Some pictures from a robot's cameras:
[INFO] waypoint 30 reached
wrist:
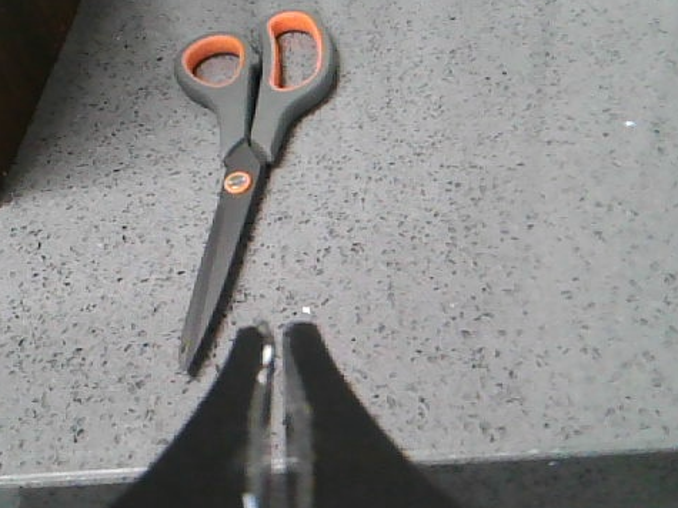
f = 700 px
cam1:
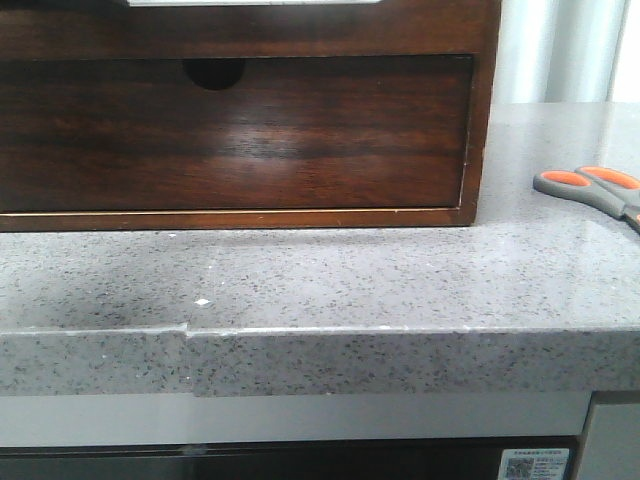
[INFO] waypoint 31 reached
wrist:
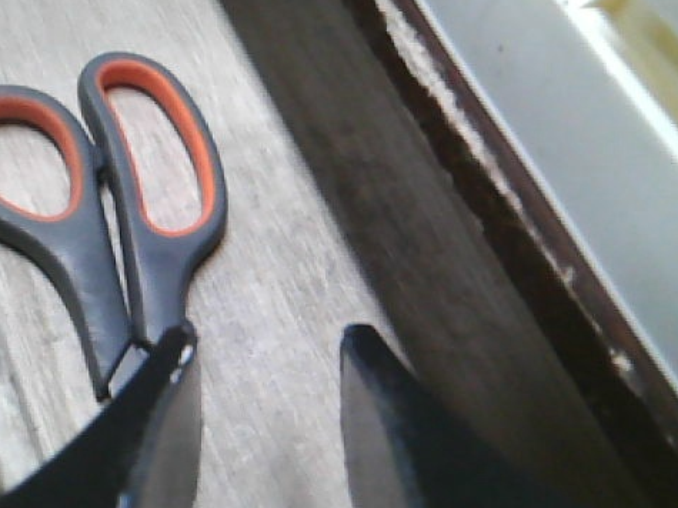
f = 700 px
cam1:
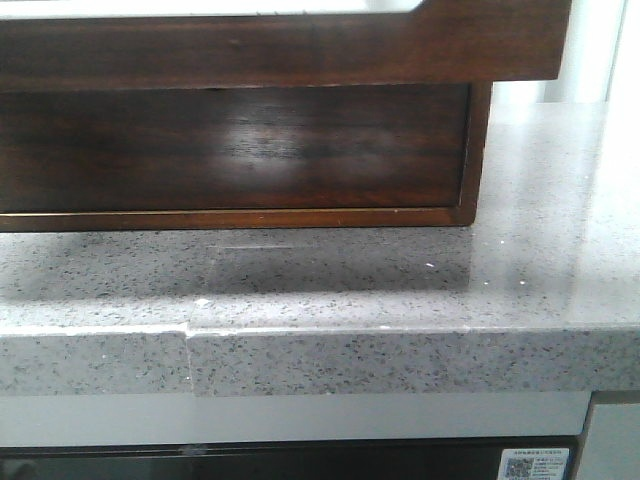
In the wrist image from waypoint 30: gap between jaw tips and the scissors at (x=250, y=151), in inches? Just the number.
7.1
